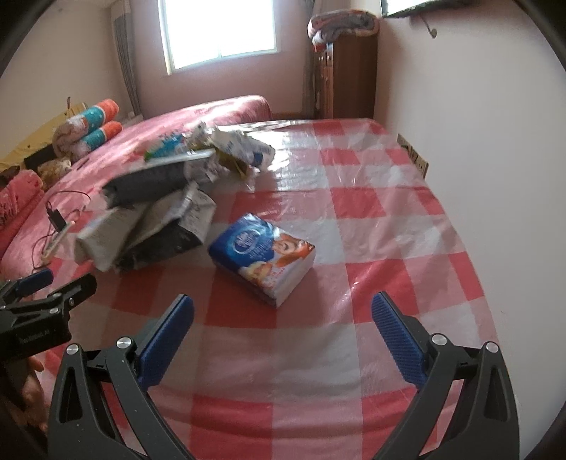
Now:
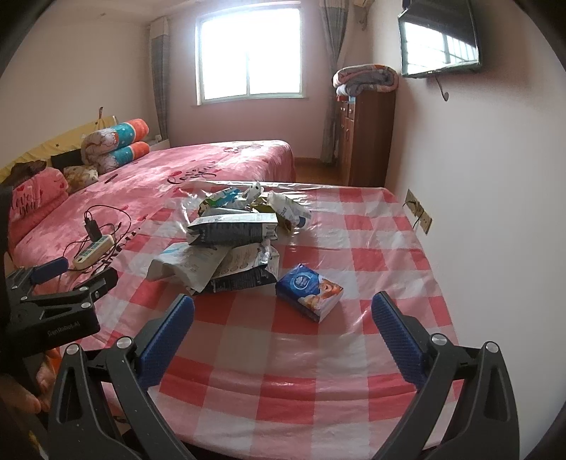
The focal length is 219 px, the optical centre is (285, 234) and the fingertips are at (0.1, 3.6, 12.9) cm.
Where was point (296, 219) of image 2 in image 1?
[248, 156]
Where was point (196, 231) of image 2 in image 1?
[111, 191]
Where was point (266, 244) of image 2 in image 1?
[188, 189]
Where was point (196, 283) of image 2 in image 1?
[102, 259]
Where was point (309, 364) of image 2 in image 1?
[260, 381]
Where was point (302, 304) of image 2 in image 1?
[246, 278]
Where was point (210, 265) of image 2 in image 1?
[120, 232]
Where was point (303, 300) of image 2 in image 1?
[247, 272]
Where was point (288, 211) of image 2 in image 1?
[236, 146]
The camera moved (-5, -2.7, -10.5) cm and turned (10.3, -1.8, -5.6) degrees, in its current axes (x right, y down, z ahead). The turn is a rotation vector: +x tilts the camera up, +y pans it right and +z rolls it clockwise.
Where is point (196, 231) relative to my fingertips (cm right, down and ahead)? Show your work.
Same point in image 1: (111, 191)
Lens distortion: too large to triangulate
Depth by eye ≈ 29.1 cm
Right of the camera ≈ -12.6 cm
Down from the camera ≈ -0.4 cm
From the fingertips = (right, down, depth) − fingertips = (-12.6, -0.4, 29.1) − (0.1, 3.6, 12.9) = (-12.7, -4.0, 16.2) cm
Would closing now pinch that exact spot? no
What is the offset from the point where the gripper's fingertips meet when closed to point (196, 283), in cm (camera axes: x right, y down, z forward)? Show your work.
Same point in image 1: (102, 259)
Lens distortion: too large to triangulate
Depth by eye ≈ 24.3 cm
Right of the camera ≈ -10.6 cm
Down from the camera ≈ 5.8 cm
From the fingertips = (right, down, depth) − fingertips = (-10.6, 5.8, 24.3) − (0.1, 3.6, 12.9) = (-10.7, 2.2, 11.4) cm
Would closing now pinch that exact spot? no
